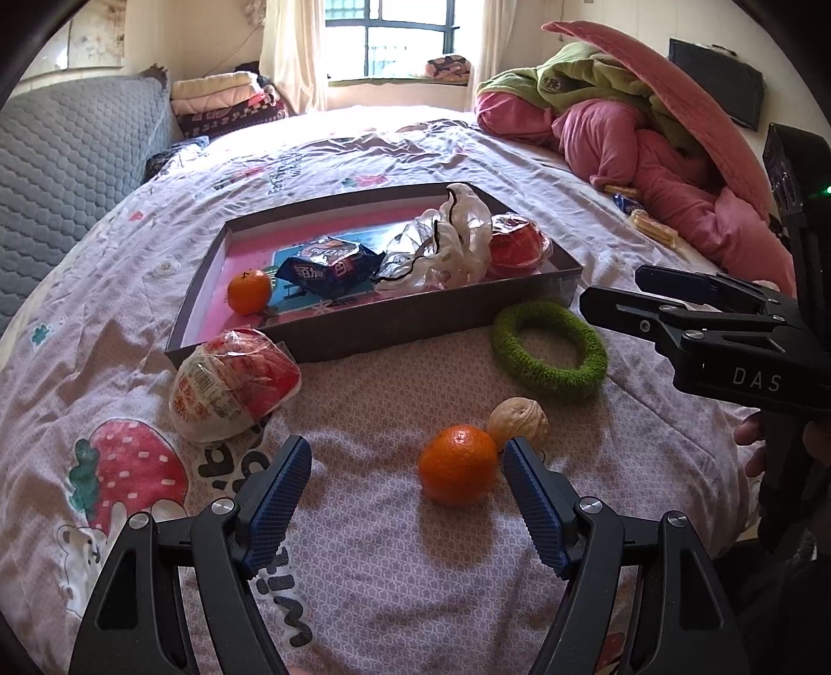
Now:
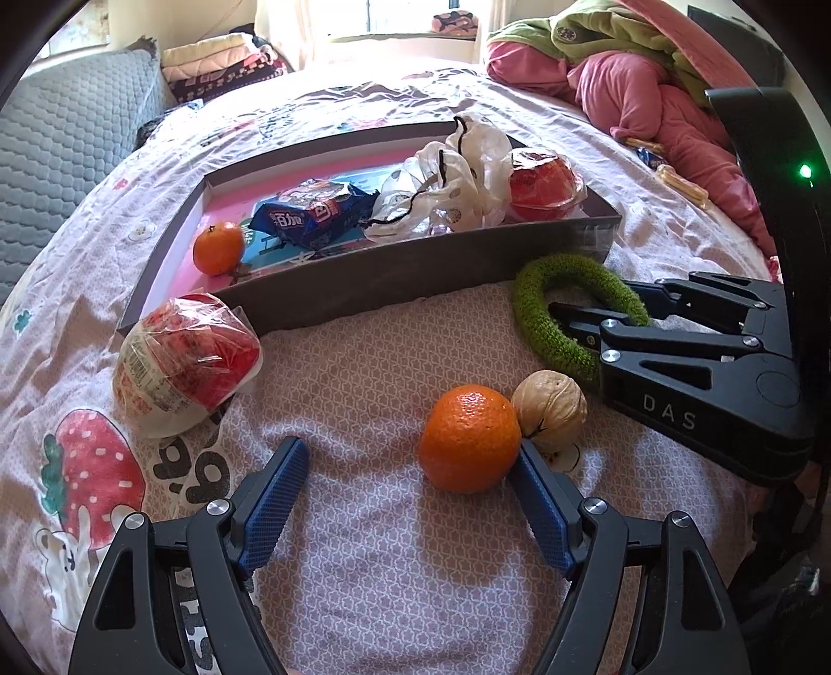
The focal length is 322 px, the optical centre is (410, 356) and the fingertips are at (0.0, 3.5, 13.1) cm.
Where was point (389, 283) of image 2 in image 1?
[394, 329]
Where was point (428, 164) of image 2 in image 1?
[424, 229]
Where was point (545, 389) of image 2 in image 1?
[510, 419]
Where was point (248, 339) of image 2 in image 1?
[290, 366]
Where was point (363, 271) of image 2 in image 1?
[374, 320]
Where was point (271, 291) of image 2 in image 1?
[300, 331]
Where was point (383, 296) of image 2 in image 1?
[389, 338]
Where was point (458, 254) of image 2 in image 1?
[448, 306]
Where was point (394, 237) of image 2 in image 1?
[398, 291]
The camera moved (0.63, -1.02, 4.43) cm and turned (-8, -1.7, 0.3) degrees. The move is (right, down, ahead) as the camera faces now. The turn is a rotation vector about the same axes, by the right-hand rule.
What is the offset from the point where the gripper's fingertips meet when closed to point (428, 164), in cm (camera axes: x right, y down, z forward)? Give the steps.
Match in image 1: (424, 229)
Lens distortion: too large to triangulate
Depth by eye ≈ 17.7 cm
Right of the camera ≈ 1.1 cm
Down from the camera ≈ -12.2 cm
Offset = (right, down, depth) - fingertips = (1.1, -12.2, 17.7) - (0.0, 3.5, 13.1) = (1.1, -15.7, 4.6) cm
Between the fingers? no
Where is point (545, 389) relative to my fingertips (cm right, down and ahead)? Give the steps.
Match in image 1: (510, 419)
Lens distortion: small
Without the rotation = (510, 419) rotated by (8, 1.7, -0.3) degrees = (519, 373)
Shift in x = 519 - 545 = -26 px
Pixels from centre = 519 - 410 = 109 px
Depth = (focal length × move right - pixels from centre × move ahead) / shift = (322 × 0.63 - 109 × 4.43) / (-26) = (202.86 - 482.87) / (-26) = -280.01 / (-26) = 10.8 cm
Right of the camera ≈ 4.8 cm
Down from the camera ≈ 1.2 cm
Offset = (right, down, depth) - fingertips = (4.8, 1.2, 10.8) - (0.0, 3.5, 13.1) = (4.8, -2.3, -2.3) cm
Between the fingers? no
